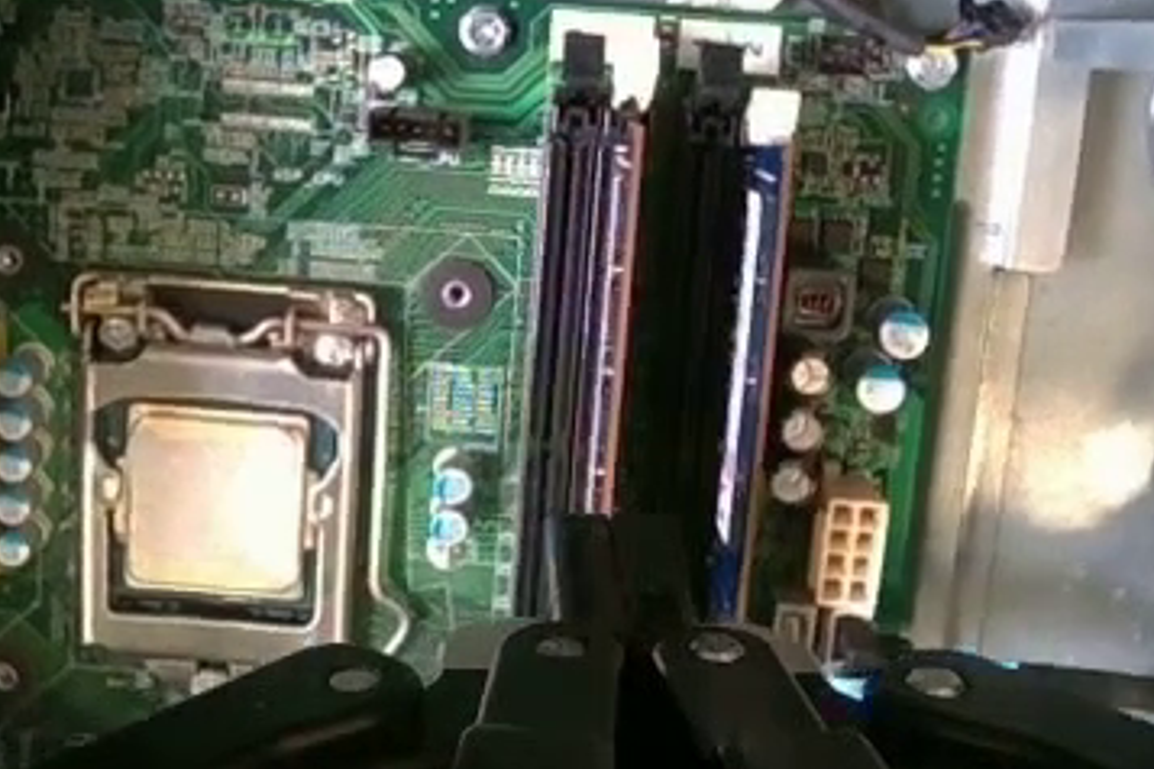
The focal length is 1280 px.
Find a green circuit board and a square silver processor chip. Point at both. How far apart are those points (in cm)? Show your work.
Green circuit board: at (156, 121), depth: about 20.9 cm
Square silver processor chip: at (211, 476), depth: about 21.2 cm
Gap across the image: about 5.9 cm
Depth gap = 21.2 - 20.9 = 0.3 cm
Straight-line distance = sqrt(gap across the image^2 + depth gap^2) = sqrt(5.9^2 + 0.3^2) = 5.9 cm
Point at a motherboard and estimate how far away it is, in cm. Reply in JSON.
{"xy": [4, 350], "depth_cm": 21.3}
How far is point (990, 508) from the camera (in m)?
0.234
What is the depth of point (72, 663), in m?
0.223
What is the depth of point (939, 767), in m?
0.105
